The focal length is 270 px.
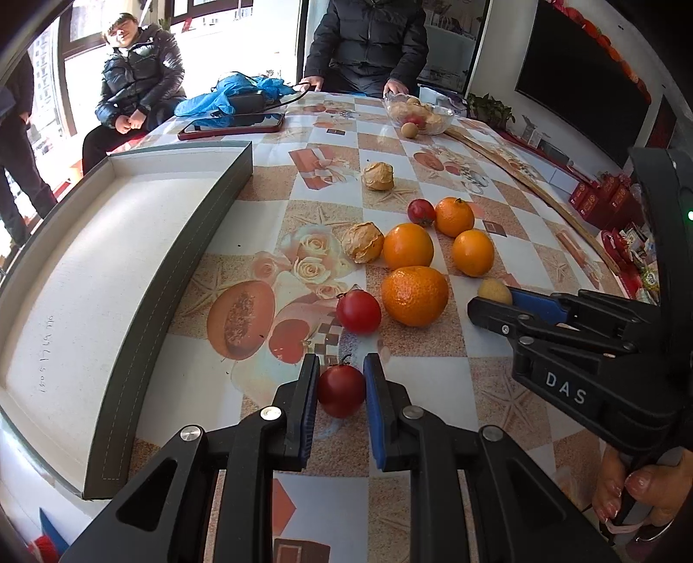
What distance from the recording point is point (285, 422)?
0.250ft

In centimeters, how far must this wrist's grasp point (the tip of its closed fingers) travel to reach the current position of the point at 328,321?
2.9

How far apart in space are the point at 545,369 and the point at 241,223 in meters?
0.212

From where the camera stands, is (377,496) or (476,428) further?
(476,428)

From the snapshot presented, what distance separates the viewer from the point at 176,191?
21.1 cm

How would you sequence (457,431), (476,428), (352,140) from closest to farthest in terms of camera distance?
(457,431), (476,428), (352,140)

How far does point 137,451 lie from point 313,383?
0.352ft

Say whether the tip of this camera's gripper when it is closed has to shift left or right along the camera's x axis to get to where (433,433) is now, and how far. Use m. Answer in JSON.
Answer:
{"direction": "right", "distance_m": 0.027}

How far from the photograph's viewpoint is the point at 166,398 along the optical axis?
4.39 inches

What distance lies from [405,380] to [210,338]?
0.110m

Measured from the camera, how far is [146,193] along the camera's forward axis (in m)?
0.207

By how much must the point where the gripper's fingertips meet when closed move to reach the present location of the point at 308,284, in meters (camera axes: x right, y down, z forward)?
(-0.019, -0.041, 0.034)

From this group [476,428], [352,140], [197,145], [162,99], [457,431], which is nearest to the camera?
[457,431]

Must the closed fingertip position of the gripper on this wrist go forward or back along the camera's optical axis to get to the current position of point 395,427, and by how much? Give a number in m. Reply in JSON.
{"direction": "back", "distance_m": 0.058}

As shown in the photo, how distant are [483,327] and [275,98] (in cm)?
50.4

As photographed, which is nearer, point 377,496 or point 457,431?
point 457,431

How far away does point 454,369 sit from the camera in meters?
0.142

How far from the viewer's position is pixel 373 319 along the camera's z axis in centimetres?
13.8

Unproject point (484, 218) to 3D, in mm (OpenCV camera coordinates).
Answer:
(151, -81, 241)

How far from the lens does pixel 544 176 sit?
169.3 centimetres

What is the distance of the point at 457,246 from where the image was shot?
0.177 meters

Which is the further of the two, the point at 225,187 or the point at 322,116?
the point at 322,116

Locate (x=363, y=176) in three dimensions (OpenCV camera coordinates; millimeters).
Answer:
(22, -112, 233)

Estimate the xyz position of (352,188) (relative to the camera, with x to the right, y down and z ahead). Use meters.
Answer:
(0.012, -0.101, 0.236)

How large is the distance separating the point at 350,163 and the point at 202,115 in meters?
0.336

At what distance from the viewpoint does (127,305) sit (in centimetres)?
13.6

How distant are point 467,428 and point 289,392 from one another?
0.099 meters
